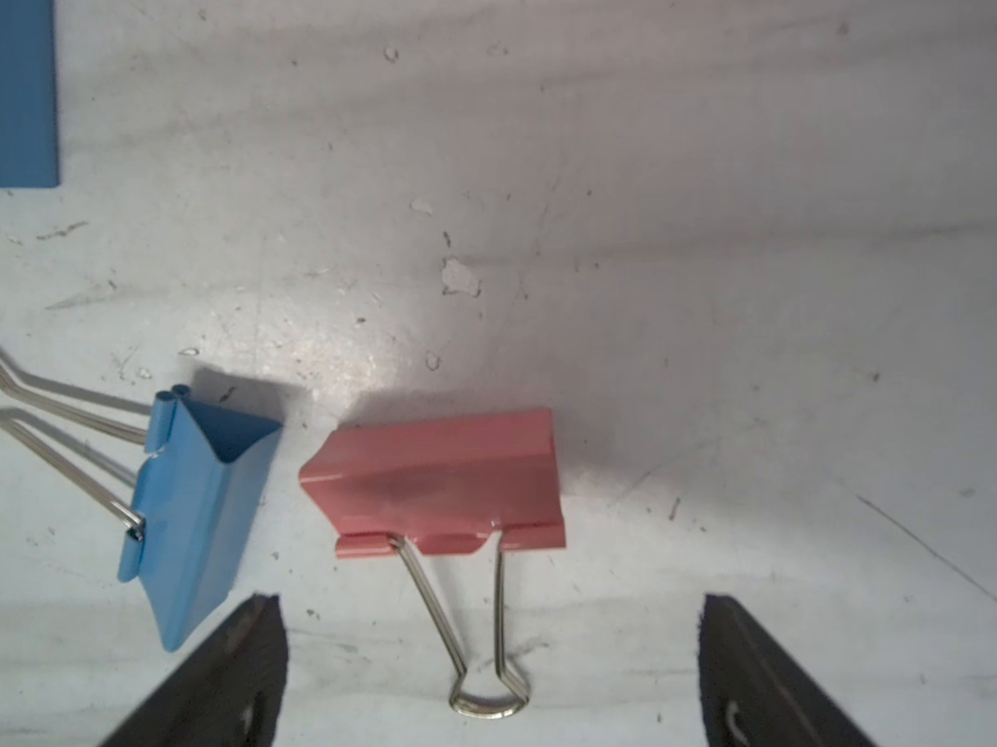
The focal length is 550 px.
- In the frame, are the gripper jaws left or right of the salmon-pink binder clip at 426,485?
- Right.
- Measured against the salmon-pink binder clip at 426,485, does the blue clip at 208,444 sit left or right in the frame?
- Left.
